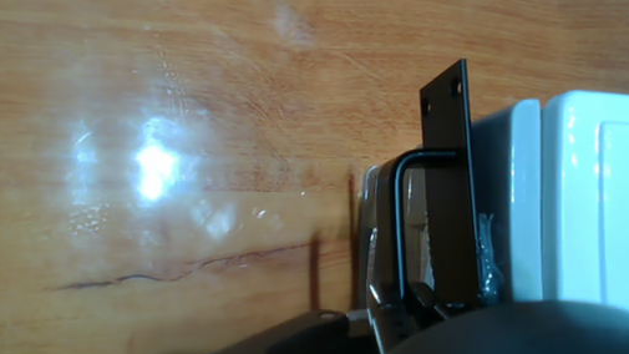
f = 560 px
Question: What's the depth of the surface at 578,140 in this frame, in cm? Use a full sentence.
Answer: The z-distance from the camera to the surface at 578,140 is 19.0 cm.

Question: The surface at 581,26 is how far from the camera, in cm? Tell me briefly.
Answer: The depth at the surface at 581,26 is 44.6 cm.

Question: How far back from the lens is the surface at 39,153, in cm? Use a full sentence.
Answer: In camera coordinates, the surface at 39,153 has a depth of 33.4 cm.

